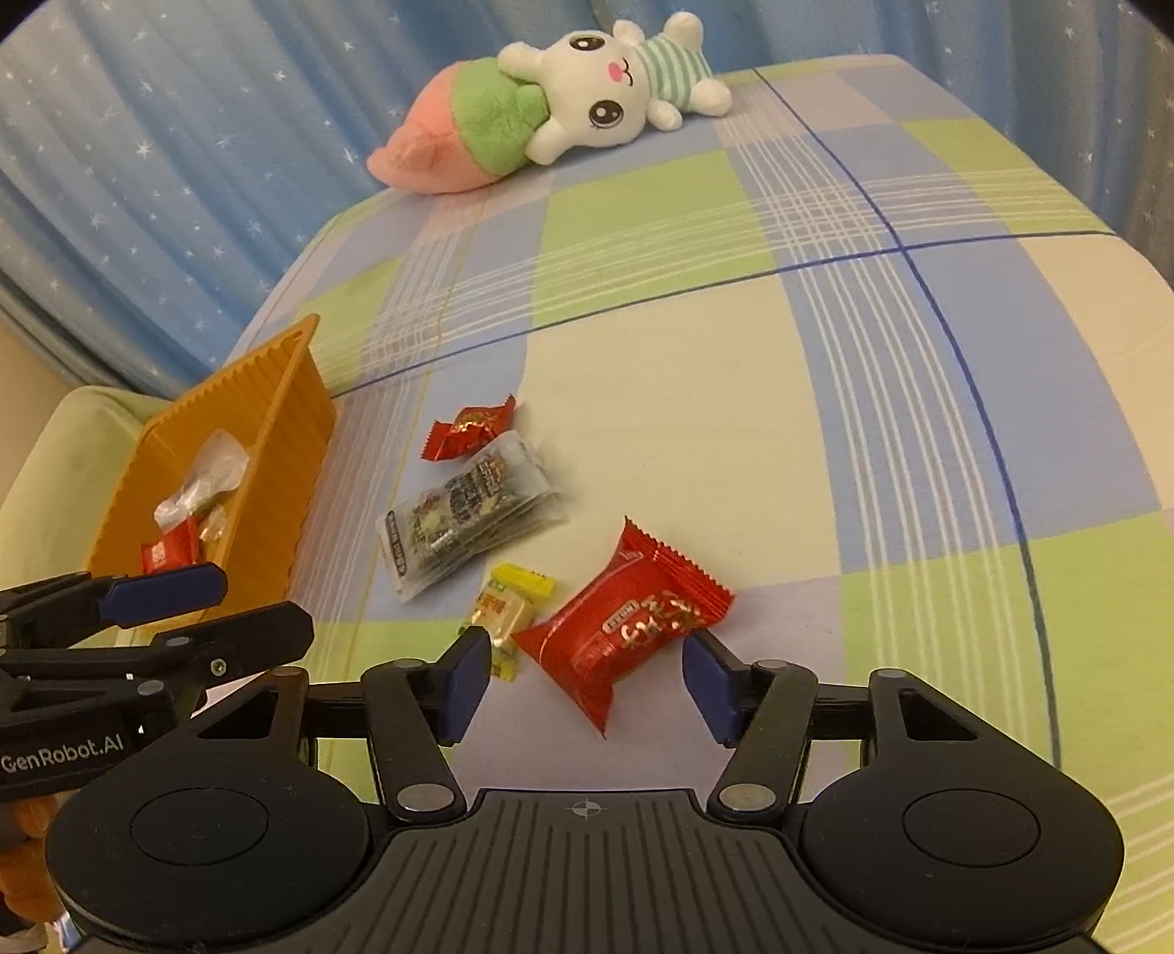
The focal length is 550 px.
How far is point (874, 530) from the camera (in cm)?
18.1
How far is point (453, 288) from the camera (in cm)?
38.0
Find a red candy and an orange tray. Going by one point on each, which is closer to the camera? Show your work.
Red candy: at (650, 597), depth ≈ 17.6 cm
Orange tray: at (258, 541), depth ≈ 25.9 cm
Comparison: 17.6 < 25.9
Closer: red candy
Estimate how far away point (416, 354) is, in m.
0.35
